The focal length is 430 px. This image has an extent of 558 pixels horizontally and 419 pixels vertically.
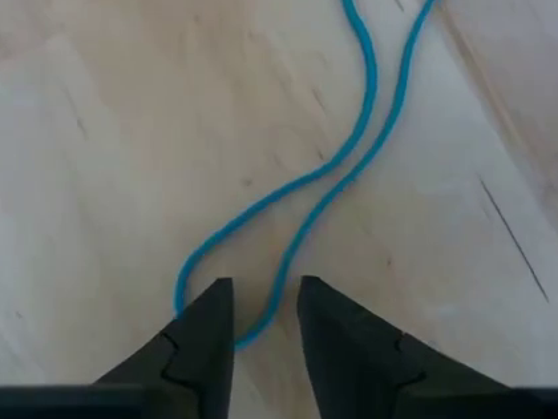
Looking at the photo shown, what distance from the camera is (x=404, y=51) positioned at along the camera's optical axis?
3.84 inches

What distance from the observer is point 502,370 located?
9.3cm

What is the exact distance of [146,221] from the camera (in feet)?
0.277

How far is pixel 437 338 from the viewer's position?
0.092 metres

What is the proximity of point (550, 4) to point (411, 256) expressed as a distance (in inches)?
2.50

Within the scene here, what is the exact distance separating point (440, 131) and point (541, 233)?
0.031 m

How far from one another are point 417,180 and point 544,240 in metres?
0.031

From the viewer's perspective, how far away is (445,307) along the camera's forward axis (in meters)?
0.093

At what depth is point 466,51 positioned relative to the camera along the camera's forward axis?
99 millimetres

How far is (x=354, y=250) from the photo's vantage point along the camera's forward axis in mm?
92

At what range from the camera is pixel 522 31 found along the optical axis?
100mm

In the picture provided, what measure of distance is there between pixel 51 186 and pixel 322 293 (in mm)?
59

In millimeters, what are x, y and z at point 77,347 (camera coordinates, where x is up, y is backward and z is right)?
(-28, -81, -40)

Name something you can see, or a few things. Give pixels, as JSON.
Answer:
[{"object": "thin teal rubber band", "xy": [334, 165]}]

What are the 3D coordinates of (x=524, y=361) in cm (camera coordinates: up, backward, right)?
(-3.2, -9.4, 5.1)
